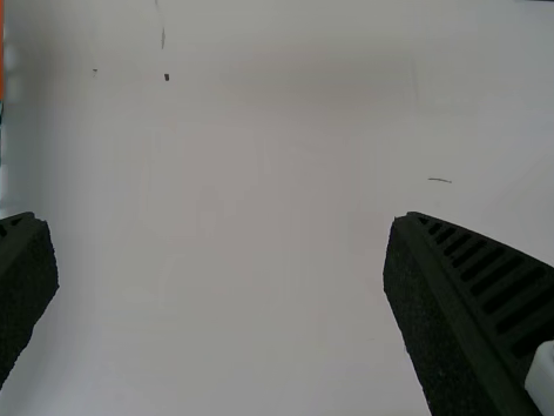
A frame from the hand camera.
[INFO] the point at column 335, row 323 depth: 37.6cm
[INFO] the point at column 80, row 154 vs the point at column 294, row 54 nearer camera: the point at column 80, row 154
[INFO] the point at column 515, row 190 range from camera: 43.4cm
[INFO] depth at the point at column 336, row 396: 36.8cm
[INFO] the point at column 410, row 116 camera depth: 42.1cm
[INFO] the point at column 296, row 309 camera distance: 37.1cm
